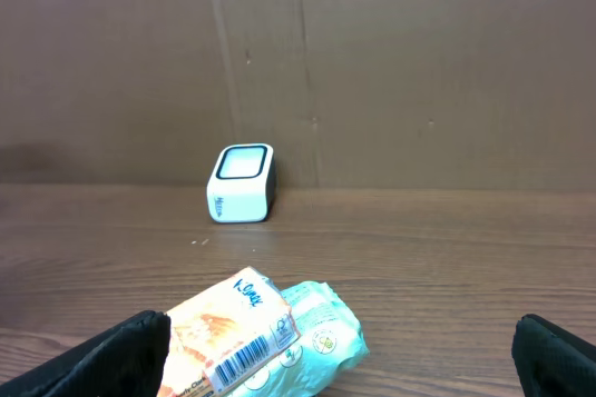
i need the depth for the teal pack near (x=329, y=350)
[mm]
Answer:
188 mm
In this image, is the orange Kleenex tissue pack near (x=235, y=329) less than 43 mm from the tips of the fingers?
Answer:
no
Work out how far left or right the teal pack near (x=329, y=350) is from the claw. [mm]
Answer:
left by 7 mm
Figure out if the end effector must move up or down in its own image frame to point at the teal pack near (x=329, y=350).
Answer:
down
